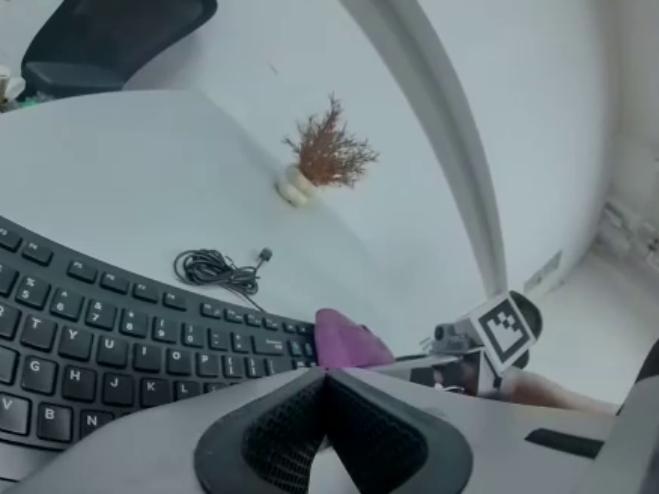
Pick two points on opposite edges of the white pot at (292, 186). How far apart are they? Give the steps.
True size ≈ 9.5 cm
Edges: (282, 174), (307, 200)
Apparent size = √((307 - 282)² + (200 - 174)²) = 36 px
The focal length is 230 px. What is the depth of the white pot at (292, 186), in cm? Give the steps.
Distance = focal length × true size / apparent size = 230 × 9.5 / 36 = 60.7 cm
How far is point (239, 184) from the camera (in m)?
0.403
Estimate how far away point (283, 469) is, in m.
0.065
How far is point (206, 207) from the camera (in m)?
0.267
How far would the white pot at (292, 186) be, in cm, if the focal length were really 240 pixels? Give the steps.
Distance = focal length × true size / apparent size = 240 × 9.5 / 36 = 63.3 cm
